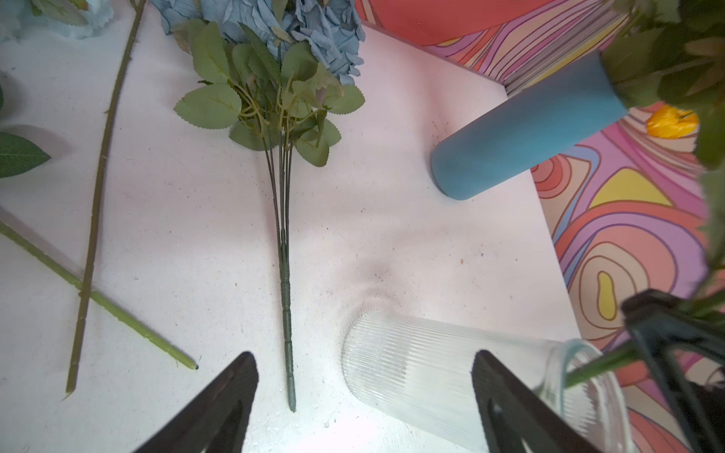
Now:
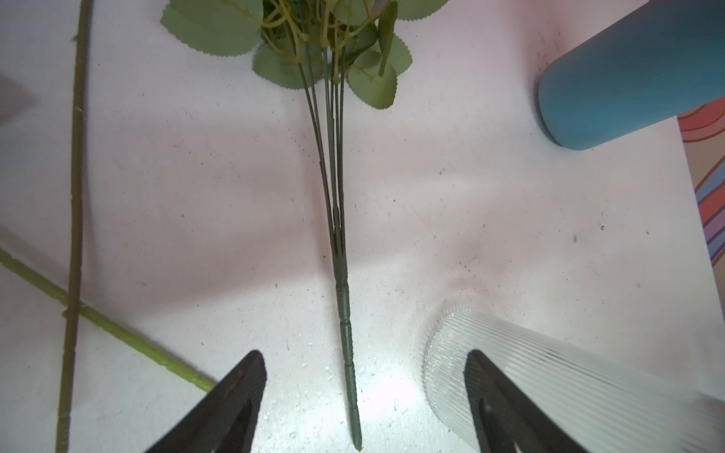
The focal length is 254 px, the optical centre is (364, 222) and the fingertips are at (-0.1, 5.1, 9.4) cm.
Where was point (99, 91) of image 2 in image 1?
[119, 145]
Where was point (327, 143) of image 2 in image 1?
[279, 186]
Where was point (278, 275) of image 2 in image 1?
[237, 277]
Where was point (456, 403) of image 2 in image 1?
[369, 381]
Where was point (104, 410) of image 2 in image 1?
[94, 372]
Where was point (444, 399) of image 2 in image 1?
[358, 377]
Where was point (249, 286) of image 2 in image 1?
[215, 284]
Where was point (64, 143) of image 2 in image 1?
[90, 178]
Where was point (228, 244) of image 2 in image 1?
[202, 253]
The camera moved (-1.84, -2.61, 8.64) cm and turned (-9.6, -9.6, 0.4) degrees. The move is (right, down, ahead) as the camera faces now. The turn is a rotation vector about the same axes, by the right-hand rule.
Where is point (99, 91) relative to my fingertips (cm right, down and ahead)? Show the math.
In image 1: (119, 145)
Lens distortion: small
With the camera's turn undone = (119, 145) rotated by (9.6, 9.6, -0.4) degrees = (178, 111)
Shift in x = 178 − 99 = 79 px
Pixels from centre = 178 − 364 = -186 px
Depth = (focal length × move right − pixels from centre × move ahead) / shift = (254 × (-1.84) − (-186) × 8.64) / 79 = (-467.36 − (-1607.04)) / 79 = 1139.68 / 79 = 14.4 cm
Right of the camera ≈ -15.1 cm
Down from the camera ≈ -7.0 cm
Offset = (right, down, depth) − fingertips = (-15.1, -7.0, 14.4) − (-0.1, 5.1, 9.4) = (-15.0, -12.1, 5.0) cm
Between the fingers? no
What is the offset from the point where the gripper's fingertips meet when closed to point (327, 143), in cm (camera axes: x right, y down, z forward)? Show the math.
In image 1: (279, 186)
Lens distortion: small
With the camera's turn undone = (279, 186) rotated by (9.6, 9.6, -0.4) degrees = (322, 144)
Shift in x = 322 − 327 = -5 px, too small to triangulate
Depth by eye ≈ 19.0 cm
Right of the camera ≈ -2.8 cm
Down from the camera ≈ -5.6 cm
Offset = (right, down, depth) − fingertips = (-2.8, -5.6, 19.0) − (-0.1, 5.1, 9.4) = (-2.7, -10.7, 9.6) cm
Between the fingers? no
